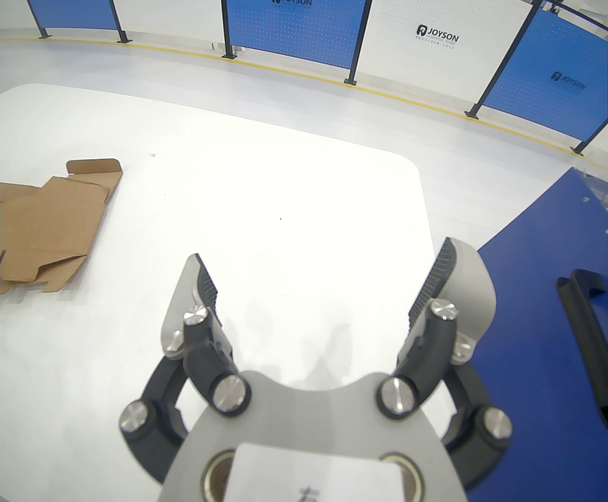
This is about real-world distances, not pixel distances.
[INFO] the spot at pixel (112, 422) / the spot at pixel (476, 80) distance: 3.41 m
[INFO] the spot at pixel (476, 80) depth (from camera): 2.32 m
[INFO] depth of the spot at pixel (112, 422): 0.16 m
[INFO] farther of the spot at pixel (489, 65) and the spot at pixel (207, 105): the spot at pixel (489, 65)
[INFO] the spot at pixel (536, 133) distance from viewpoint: 2.49 m
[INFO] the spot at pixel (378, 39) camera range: 2.29 m
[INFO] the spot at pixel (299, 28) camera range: 2.37 m
